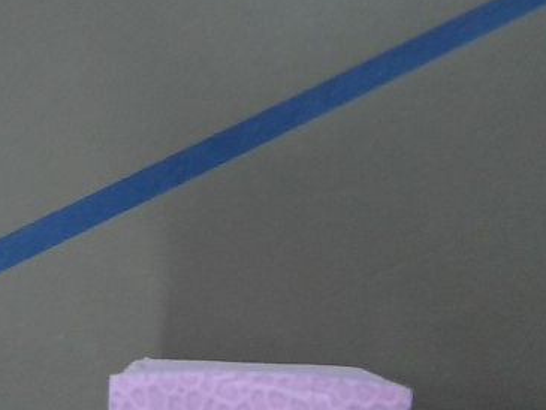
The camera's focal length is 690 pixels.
Operator: Guess how far the point at [195, 391] is from the lens. Use a full sentence.
Robot: From the look of it, the point at [195, 391] is 163 millimeters from the camera.
Operator: Next, the distance between the point at [270, 319] and the point at [168, 320]. Use a full sentence.
Robot: A straight line from the point at [270, 319] to the point at [168, 320] would be 32 millimeters long.
Operator: Using depth, how far is the point at [220, 347] from the point at [195, 391]? Use a full sentence.
Robot: Measured point to point, the point at [220, 347] and the point at [195, 391] are 55 millimeters apart.
